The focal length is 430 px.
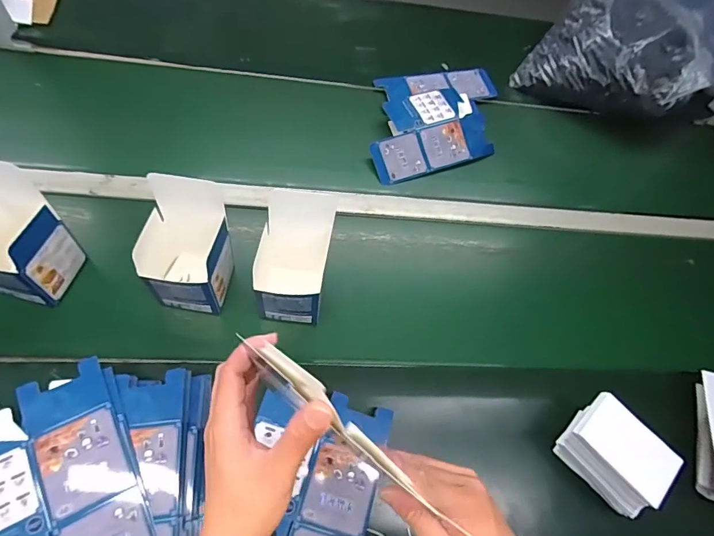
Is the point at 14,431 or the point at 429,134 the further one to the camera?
the point at 429,134

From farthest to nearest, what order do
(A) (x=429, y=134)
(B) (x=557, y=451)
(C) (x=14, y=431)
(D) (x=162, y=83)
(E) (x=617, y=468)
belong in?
(D) (x=162, y=83) → (A) (x=429, y=134) → (B) (x=557, y=451) → (E) (x=617, y=468) → (C) (x=14, y=431)

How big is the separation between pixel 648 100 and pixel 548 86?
173mm

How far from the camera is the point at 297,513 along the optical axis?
0.480 m

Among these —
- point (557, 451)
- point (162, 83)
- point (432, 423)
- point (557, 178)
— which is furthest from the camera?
point (557, 178)

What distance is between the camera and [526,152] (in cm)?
104.4

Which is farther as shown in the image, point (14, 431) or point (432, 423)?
point (432, 423)

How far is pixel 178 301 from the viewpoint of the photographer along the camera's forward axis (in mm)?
570

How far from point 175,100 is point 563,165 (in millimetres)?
881

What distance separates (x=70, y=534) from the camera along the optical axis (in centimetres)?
40.6

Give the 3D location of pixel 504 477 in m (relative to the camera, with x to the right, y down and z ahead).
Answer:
(0.215, 0.305, 0.627)

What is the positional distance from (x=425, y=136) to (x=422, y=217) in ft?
0.491

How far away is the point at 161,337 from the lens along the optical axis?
640mm

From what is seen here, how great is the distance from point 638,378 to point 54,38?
1076mm

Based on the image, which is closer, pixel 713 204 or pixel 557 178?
pixel 713 204

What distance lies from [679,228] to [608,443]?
1.549 feet

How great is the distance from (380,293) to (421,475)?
1.377ft

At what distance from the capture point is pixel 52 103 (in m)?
0.809

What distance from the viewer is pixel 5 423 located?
1.432 feet

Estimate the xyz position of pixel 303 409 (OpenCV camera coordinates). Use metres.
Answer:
(-0.031, 0.082, 0.249)

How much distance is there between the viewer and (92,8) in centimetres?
78.5

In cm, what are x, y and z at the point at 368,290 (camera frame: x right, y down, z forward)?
(1.8, 3.7, 69.1)

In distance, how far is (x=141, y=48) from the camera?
770 millimetres
